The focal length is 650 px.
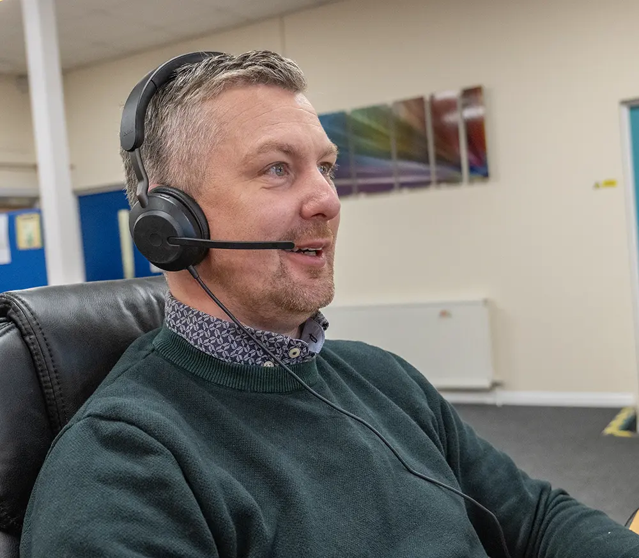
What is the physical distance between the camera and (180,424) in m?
0.75

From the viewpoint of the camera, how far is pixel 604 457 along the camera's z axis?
3025mm

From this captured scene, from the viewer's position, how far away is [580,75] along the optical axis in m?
3.73

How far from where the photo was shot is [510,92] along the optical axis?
392 cm

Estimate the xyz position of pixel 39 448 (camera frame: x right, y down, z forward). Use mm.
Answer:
(-349, 210, 812)

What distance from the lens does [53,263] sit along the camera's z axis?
307cm

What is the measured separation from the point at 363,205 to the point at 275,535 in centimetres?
374

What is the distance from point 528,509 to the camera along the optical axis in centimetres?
99

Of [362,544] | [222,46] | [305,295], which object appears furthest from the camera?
[222,46]

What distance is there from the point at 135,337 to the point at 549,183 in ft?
11.1

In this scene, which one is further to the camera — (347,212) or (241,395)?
(347,212)

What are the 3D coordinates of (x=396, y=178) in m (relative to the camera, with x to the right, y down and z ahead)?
(0.50, -0.65, 4.24)

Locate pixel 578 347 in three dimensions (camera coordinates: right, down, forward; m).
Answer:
(1.55, 0.41, 3.90)

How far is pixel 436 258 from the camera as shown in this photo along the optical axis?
419cm

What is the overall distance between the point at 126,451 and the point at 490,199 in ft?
11.9

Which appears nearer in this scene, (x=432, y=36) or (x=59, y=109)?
(x=59, y=109)

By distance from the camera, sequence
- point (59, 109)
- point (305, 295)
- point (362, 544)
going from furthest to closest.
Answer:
point (59, 109) → point (305, 295) → point (362, 544)

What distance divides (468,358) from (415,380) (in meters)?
3.13

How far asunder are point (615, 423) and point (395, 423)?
300cm

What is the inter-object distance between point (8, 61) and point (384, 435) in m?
5.05

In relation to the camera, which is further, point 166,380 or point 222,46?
point 222,46

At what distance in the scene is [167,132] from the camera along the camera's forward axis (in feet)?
3.08

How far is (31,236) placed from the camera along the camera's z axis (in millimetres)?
3576
